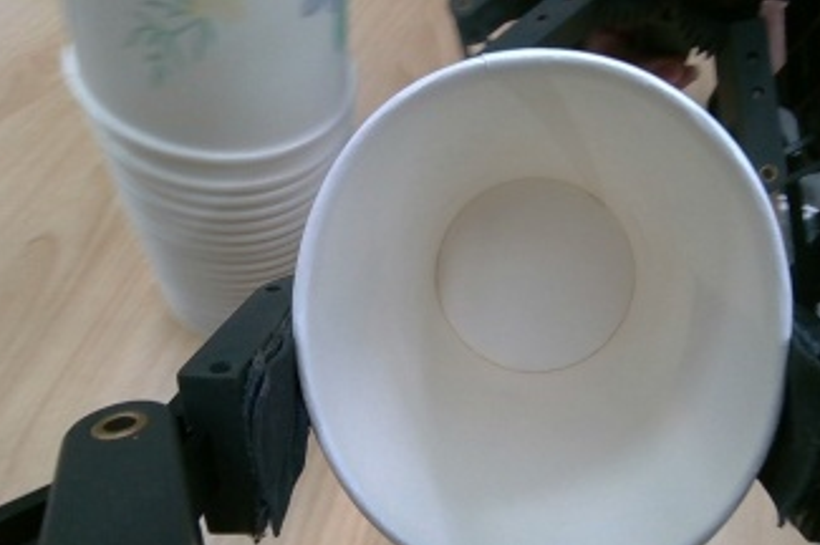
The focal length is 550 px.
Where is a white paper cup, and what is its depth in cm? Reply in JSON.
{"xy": [546, 306], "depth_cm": 12.7}
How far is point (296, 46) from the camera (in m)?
0.125
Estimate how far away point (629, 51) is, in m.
0.190
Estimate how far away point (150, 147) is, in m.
0.134
